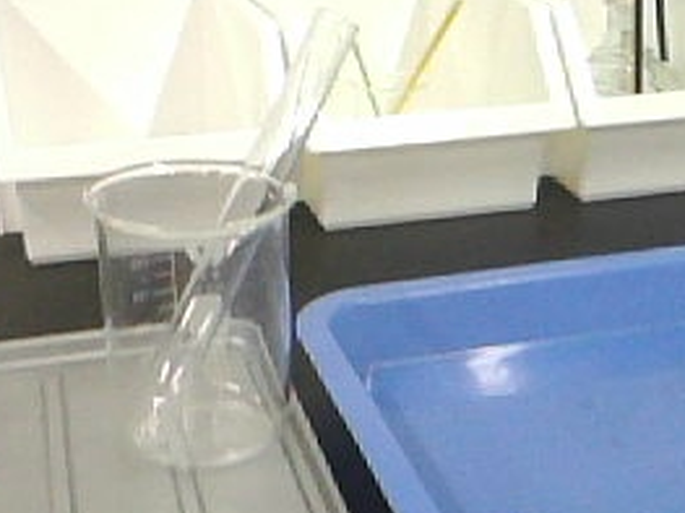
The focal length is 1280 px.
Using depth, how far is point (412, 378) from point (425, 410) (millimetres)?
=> about 25 mm
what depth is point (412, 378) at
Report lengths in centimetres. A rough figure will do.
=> about 54 cm
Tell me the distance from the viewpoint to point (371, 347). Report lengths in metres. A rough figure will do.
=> about 0.55 m
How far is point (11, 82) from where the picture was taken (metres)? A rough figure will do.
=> about 0.71 m
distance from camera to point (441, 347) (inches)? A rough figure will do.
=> about 22 in
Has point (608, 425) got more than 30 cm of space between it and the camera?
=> yes
